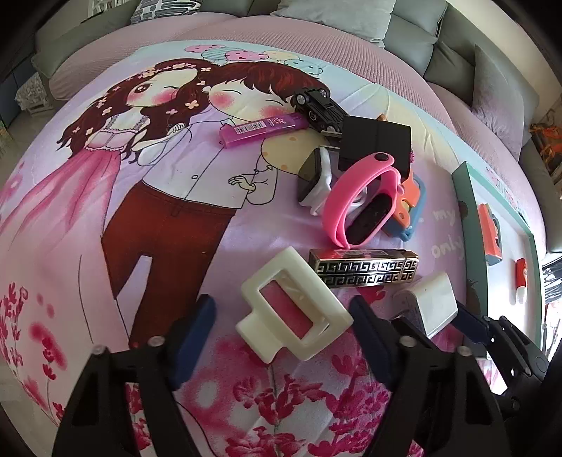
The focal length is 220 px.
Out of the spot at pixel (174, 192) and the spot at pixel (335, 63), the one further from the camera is the spot at pixel (335, 63).
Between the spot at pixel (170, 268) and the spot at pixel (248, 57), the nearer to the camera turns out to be the spot at pixel (170, 268).
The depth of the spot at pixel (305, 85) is 8.2 inches.
